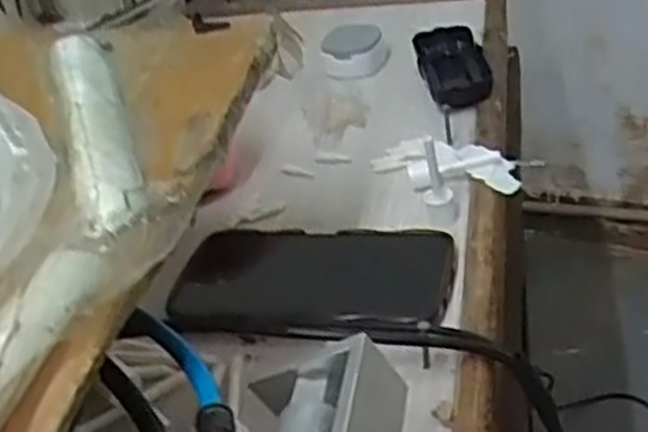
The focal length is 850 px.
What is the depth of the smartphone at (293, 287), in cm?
52.5
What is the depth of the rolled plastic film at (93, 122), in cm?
39.5
